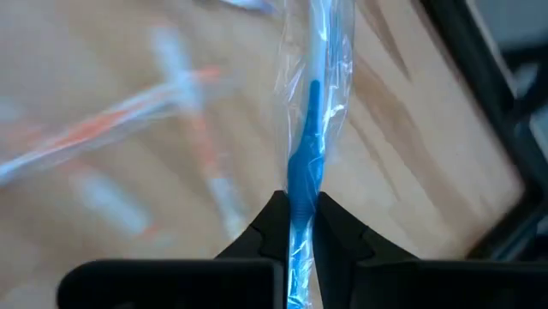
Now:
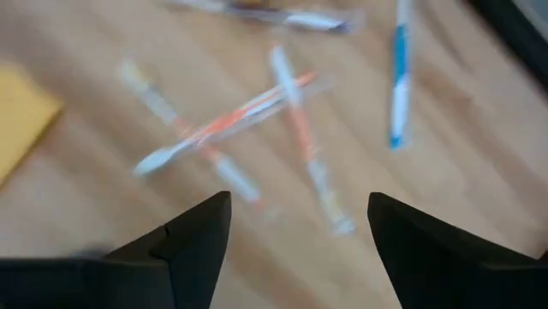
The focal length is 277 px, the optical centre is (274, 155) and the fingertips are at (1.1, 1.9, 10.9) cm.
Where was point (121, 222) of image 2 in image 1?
out of view
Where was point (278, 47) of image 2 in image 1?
[172, 28]
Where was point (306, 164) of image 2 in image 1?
[208, 182]
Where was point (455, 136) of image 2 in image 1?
[387, 151]
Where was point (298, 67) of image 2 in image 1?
[198, 55]
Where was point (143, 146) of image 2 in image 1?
out of view
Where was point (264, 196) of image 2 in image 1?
[152, 223]
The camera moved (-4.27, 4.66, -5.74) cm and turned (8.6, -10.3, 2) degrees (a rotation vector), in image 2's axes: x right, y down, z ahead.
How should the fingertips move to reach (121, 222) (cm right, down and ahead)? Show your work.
Same point in image 1: out of view, so can't triangulate
Depth ≈ 26.1 cm
Right of the camera ≈ -14.6 cm
Down from the camera ≈ 6.4 cm
Offset = (right, down, depth) - fingertips = (-14.6, 6.4, 26.1) - (1.1, 1.9, 10.9) = (-15.7, 4.5, 15.2) cm
Would closing now pinch that exact spot? no
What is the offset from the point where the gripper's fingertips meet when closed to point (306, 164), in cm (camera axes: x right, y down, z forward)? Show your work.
Same point in image 1: (208, 182)
Lens distortion: small
Corrected for the turn = (208, 182) rotated by (-8.6, 10.3, -2) degrees = (260, 225)
Parallax in y = 225 - 164 = 61 px
Pixels from centre = 225 - 155 = 70 px
Depth = (focal length * move down - pixels from centre * move ahead) / parallax = (277 * 4.66 - 70 * (-5.74)) / 61 = (1290.82 - (-401.8)) / 61 = 1692.62 / 61 = 27.7 cm
Right of the camera = (x - centre x) * depth / focal length = (306 - 274) * 27.7 / 277 = 3.2 cm
Down from the camera = (y - centre y) * depth / focal length = (164 - 155) * 27.7 / 277 = 0.9 cm
Offset = (right, down, depth) - fingertips = (3.2, 0.9, 27.7) - (1.1, 1.9, 10.9) = (2.1, -1.0, 16.8) cm
Would closing now pinch that exact spot? no
